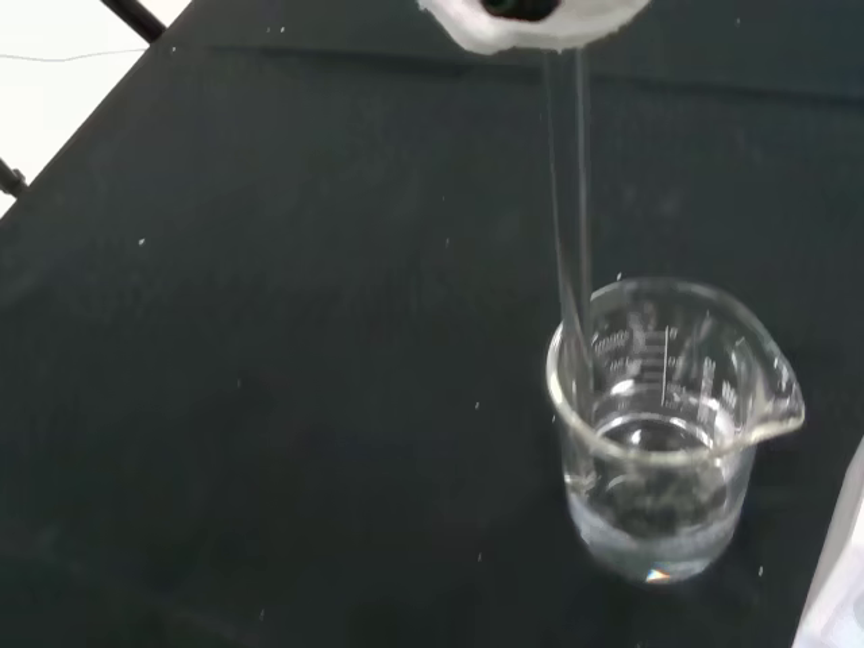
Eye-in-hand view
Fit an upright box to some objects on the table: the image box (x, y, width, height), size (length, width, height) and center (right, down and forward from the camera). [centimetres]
- clear glass beaker: [547, 279, 258, 303]; [6.9, 6.7, 9.7]; [7.8, 4.2, 29.1] cm

